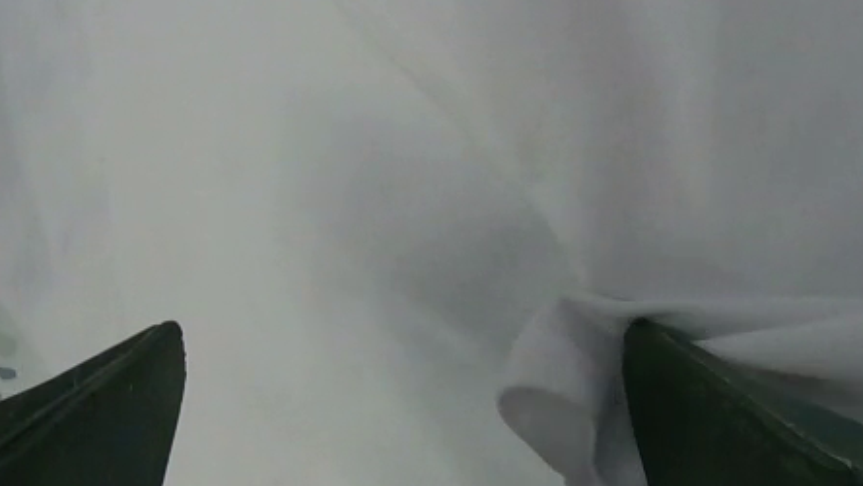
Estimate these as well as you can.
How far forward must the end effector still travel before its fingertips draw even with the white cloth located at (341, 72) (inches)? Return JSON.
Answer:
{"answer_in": 2.5}
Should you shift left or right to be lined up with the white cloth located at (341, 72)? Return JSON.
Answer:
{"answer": "left"}
